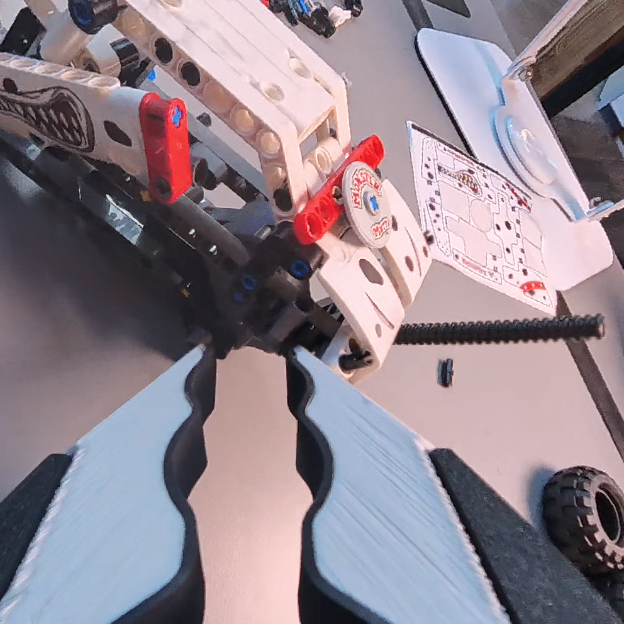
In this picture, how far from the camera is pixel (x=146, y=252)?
6.4 inches
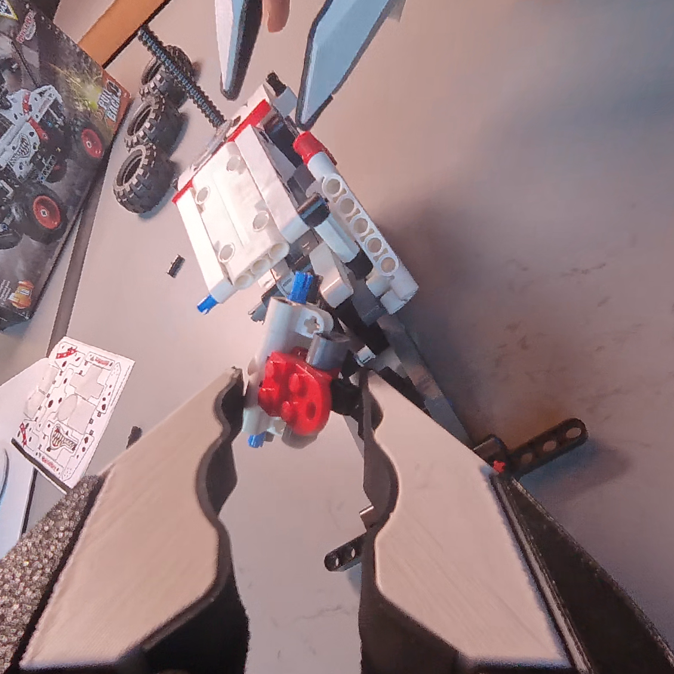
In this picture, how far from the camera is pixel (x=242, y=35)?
7.4 inches
